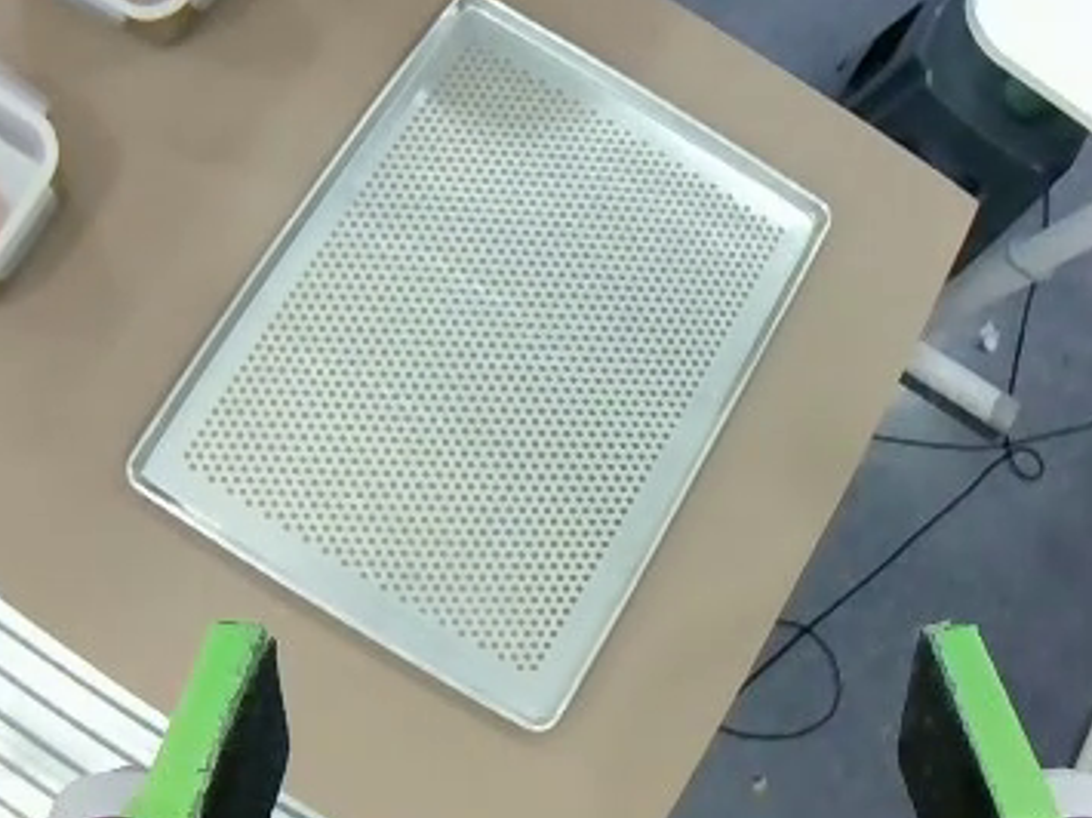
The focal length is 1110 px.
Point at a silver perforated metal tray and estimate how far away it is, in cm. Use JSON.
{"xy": [447, 416], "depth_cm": 69.4}
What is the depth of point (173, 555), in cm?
64.6
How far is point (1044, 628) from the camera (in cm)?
167.1
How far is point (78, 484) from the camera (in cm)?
64.3
